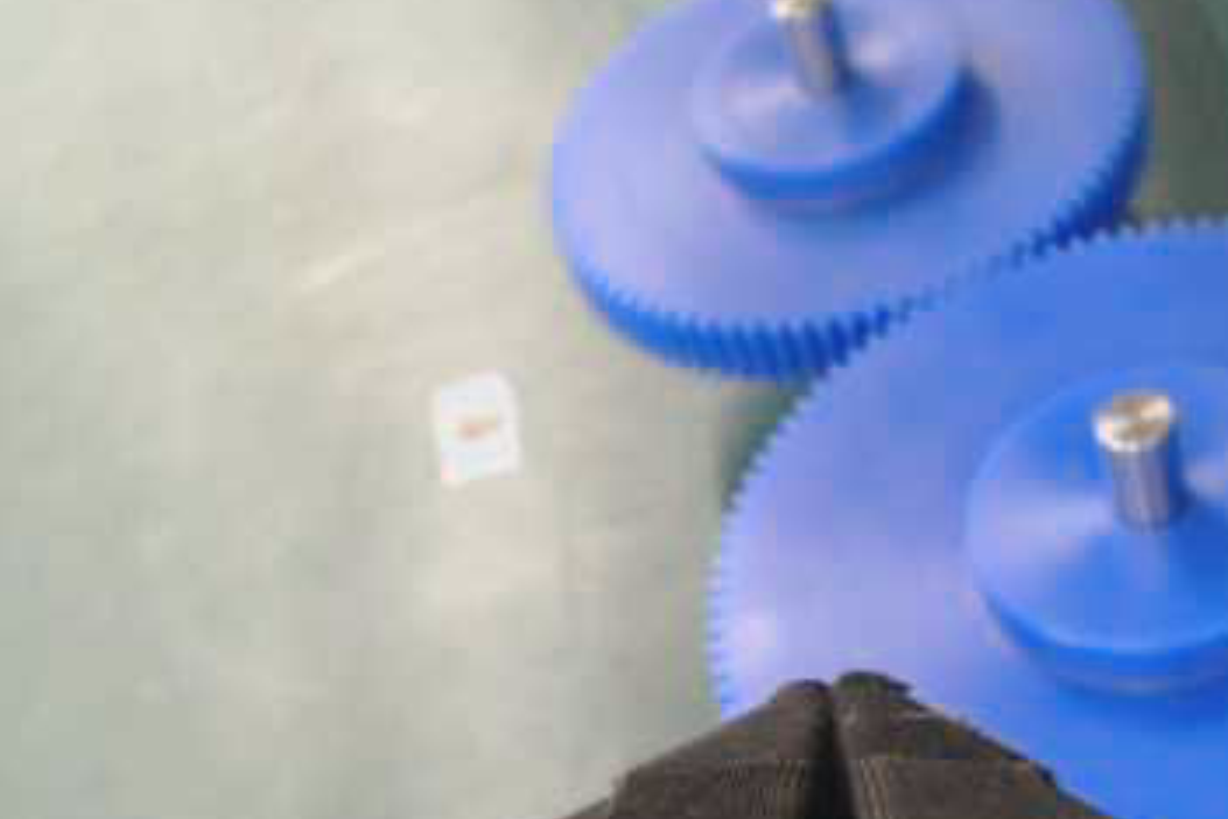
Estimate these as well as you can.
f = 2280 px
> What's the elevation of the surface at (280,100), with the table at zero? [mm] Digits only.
0
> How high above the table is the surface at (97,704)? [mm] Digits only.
0
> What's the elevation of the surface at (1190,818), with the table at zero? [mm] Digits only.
49
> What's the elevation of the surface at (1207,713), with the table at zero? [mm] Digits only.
51
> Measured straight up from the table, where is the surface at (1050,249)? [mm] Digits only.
53
